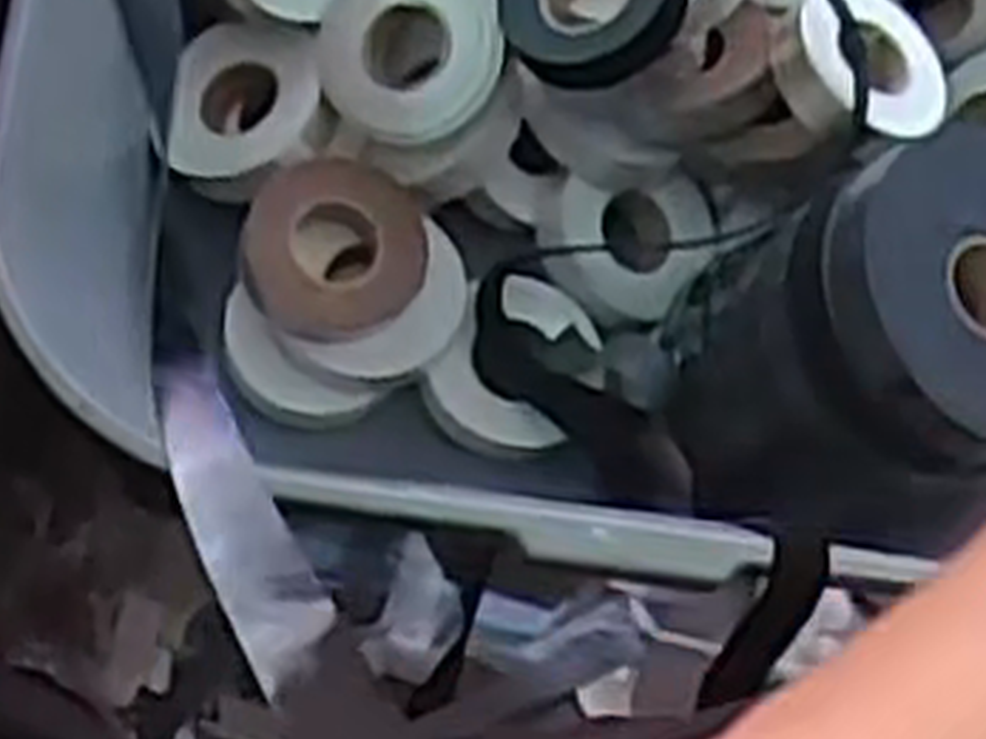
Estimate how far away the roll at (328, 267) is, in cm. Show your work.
Endpoints: (238, 248), (428, 248)
Real size ≈ 8.6 cm
Apparent size = 428 - 238 = 190 px
Focal length ≈ 1860 px
Depth = focal length × real size / apparent size = 1860 × 8.6 / 190 = 84.2 cm
